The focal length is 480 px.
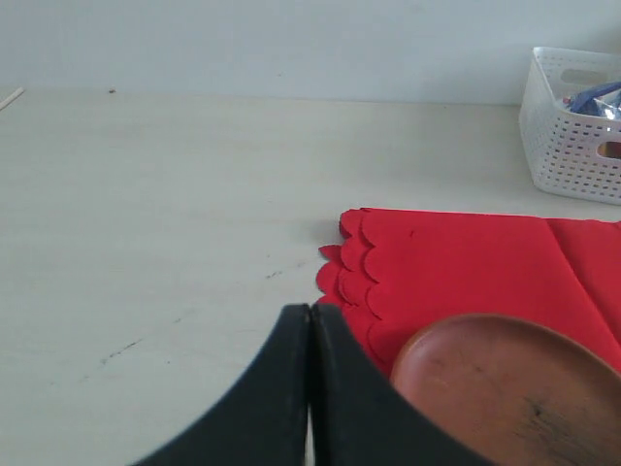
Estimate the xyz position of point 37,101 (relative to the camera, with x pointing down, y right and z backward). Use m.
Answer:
(-0.137, -0.337, -0.600)

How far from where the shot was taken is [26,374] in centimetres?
29.2

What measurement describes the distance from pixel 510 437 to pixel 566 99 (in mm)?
352

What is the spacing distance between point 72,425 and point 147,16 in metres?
0.472

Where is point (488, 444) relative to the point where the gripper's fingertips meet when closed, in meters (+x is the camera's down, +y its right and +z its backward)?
(0.094, 0.095, -0.141)

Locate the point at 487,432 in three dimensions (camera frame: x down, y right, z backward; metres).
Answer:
(0.122, 0.098, -0.266)

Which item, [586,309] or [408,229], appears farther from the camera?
[408,229]

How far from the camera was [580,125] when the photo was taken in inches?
16.92

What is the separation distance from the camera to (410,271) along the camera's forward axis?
1.211ft

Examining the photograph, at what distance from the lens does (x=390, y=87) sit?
0.628 metres

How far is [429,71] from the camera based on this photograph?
2.017 feet

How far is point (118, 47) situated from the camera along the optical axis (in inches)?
23.57

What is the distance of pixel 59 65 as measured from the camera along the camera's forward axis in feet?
2.012

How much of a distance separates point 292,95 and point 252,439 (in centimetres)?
60.0

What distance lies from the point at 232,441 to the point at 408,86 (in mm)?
613

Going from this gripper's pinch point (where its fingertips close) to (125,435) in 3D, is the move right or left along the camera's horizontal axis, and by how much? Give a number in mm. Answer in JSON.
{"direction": "left", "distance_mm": 102}

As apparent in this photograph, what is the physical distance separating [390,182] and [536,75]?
0.220 meters

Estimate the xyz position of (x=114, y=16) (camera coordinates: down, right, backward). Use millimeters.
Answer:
(-233, -231, -576)

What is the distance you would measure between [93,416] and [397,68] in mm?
510

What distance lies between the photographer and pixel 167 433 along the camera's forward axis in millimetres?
266

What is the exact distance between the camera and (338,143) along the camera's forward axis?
54.6 cm

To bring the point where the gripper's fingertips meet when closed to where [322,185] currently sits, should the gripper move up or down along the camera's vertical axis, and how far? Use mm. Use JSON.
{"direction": "up", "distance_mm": 57}

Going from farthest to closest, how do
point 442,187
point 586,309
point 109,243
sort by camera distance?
point 442,187 → point 109,243 → point 586,309

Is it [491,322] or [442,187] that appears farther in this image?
[442,187]

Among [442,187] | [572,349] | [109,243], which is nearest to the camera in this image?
[572,349]

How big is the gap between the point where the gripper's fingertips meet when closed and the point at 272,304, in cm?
22.9

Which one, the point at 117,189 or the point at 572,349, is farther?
the point at 117,189
